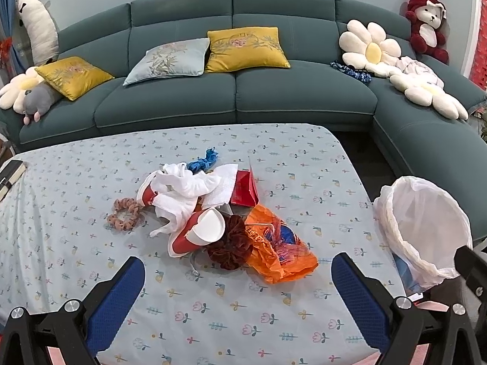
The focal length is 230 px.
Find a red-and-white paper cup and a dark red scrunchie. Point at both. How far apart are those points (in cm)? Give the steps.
Red-and-white paper cup: pixel (204, 230), depth ~ 29.6 cm
Dark red scrunchie: pixel (227, 245), depth ~ 33.8 cm
Offset across the image ~ 4.1 cm
Depth offset = 33.8 - 29.6 = 4.2 cm
Distance = sqrt(offset across the image**2 + depth offset**2) = sqrt(4.1**2 + 4.2**2) = 5.9 cm
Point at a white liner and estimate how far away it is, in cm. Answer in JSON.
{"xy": [426, 230], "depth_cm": 44.0}
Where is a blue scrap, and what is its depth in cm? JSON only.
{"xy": [204, 162], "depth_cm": 48.3}
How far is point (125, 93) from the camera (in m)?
0.981
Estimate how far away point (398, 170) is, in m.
0.813
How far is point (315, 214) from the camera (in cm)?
40.2
